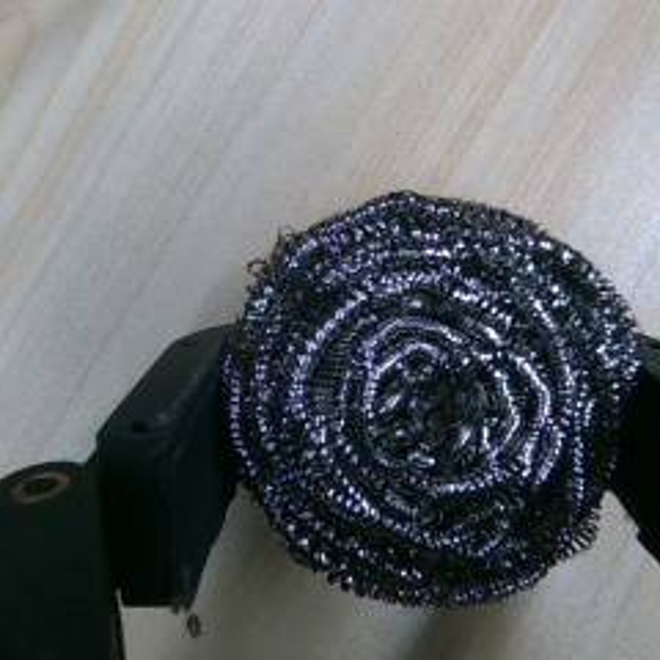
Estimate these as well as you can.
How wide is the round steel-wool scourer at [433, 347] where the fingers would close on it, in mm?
54 mm
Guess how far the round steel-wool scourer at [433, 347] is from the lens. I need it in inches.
3.0 in
